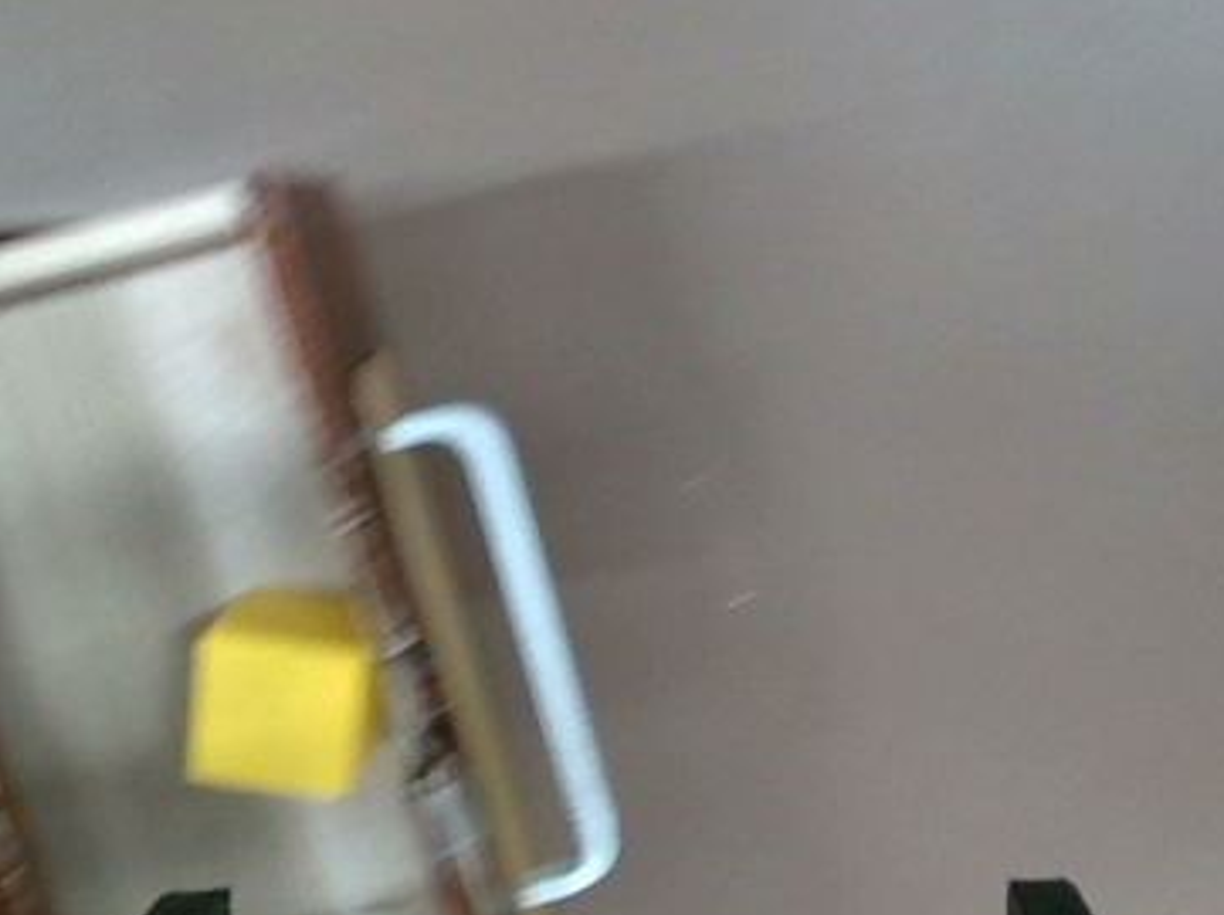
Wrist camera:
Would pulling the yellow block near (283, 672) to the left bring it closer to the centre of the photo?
No.
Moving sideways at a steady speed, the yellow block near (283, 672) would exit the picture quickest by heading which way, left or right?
Left.
